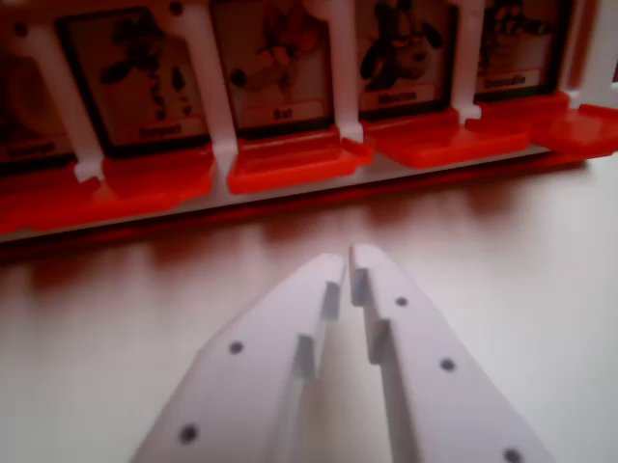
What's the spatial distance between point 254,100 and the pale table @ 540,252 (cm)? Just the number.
9.2

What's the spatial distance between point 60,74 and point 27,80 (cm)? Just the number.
1.1

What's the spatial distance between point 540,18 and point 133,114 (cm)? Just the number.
10.6

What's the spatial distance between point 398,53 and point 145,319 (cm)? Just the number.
9.5

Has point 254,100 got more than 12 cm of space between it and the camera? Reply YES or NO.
NO

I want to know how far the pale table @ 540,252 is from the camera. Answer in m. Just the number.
0.099

